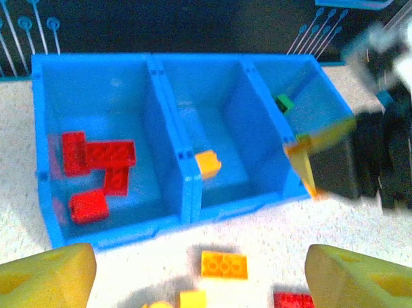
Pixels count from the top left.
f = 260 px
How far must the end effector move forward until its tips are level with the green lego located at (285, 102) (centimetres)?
About 40.3 cm.

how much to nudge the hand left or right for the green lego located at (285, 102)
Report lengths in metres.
0.152 m to the right.

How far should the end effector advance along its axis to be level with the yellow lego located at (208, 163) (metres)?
About 0.289 m.

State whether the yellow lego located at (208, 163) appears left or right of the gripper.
Right.

